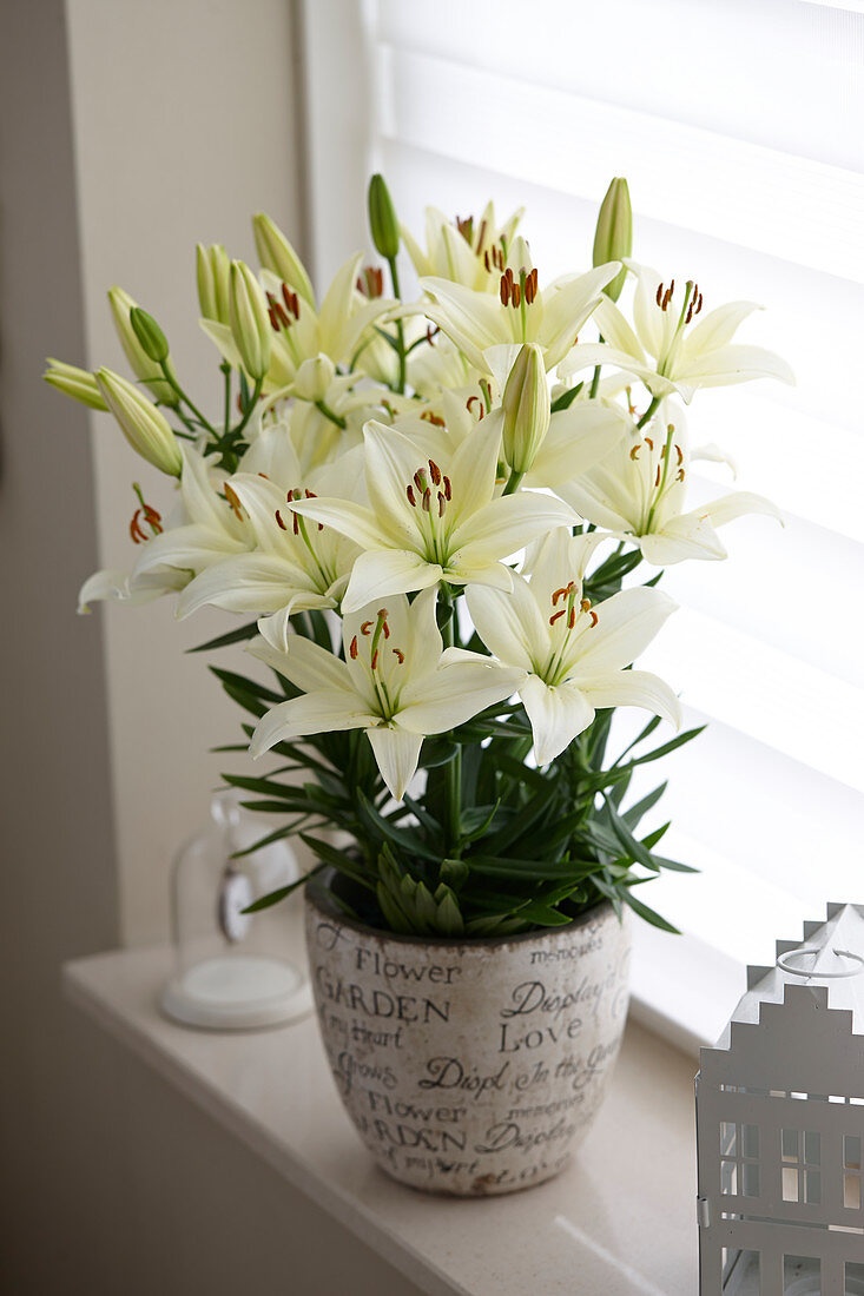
| measured depth of the distressed pot rim (feet) | 4.1 |
| pixel (90, 349) depth estimate (feet) | 5.4 |
| pixel (99, 438) camera distance (feet) | 5.4 |
| camera depth of the white lily flower seen at (434, 517) (feet) | 3.5 |
| the ceramic flower pot depth (feet) | 4.0 |
| Distance (pixel (351, 404), the distressed pot rim seen at (337, 916)) (feet) | 1.0 |
